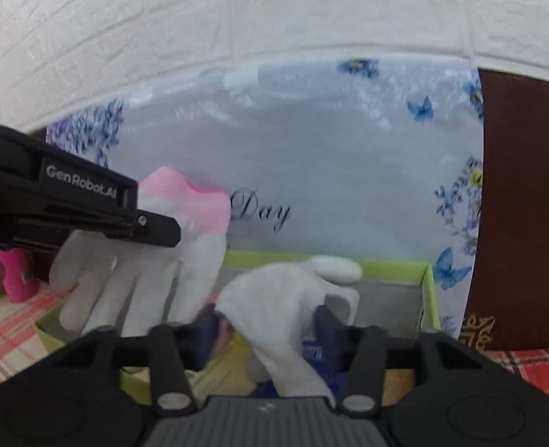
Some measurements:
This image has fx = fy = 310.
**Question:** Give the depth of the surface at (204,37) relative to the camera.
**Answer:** 25.4 cm from the camera.

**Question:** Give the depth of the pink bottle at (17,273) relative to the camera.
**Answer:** 38.6 cm from the camera.

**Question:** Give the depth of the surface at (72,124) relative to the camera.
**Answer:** 31.0 cm from the camera.

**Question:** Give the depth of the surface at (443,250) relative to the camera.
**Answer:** 22.7 cm from the camera.

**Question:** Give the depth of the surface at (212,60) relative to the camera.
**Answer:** 26.0 cm from the camera.

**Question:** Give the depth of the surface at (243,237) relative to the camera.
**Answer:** 28.1 cm from the camera.

